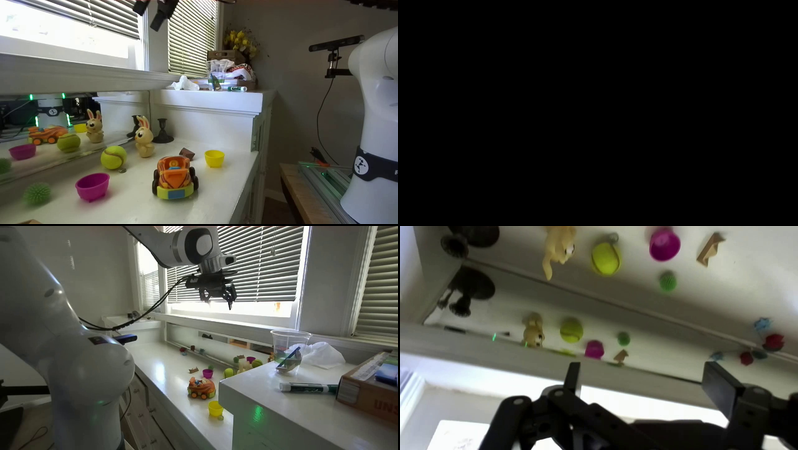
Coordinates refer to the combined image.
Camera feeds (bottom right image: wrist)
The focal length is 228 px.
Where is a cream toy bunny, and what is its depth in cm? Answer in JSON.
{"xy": [560, 244], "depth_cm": 36.8}
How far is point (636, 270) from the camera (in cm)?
51.5
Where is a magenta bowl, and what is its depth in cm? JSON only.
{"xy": [664, 246], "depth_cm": 44.5}
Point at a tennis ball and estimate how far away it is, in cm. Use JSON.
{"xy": [605, 259], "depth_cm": 43.5}
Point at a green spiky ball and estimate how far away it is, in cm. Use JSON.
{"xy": [667, 281], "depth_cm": 52.3}
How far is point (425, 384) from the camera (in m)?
0.330
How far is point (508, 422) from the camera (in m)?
0.093
